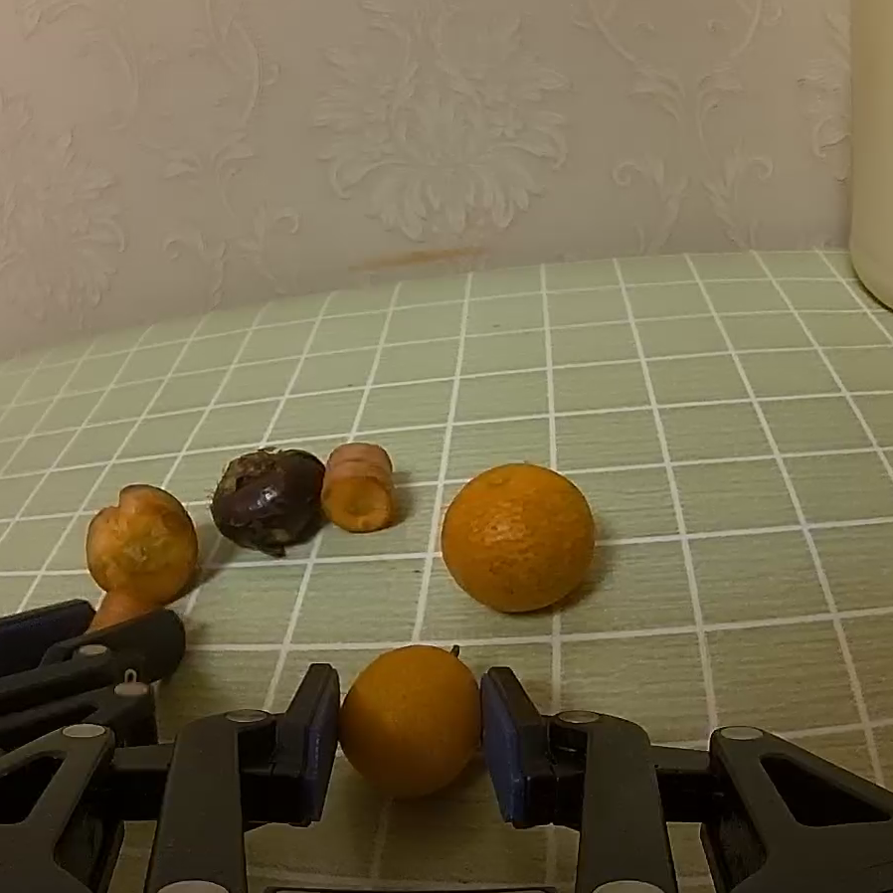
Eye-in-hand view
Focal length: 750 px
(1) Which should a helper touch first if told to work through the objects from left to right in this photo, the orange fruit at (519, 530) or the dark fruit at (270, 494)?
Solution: the dark fruit
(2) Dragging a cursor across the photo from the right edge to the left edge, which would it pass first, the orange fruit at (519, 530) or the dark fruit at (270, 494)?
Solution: the orange fruit
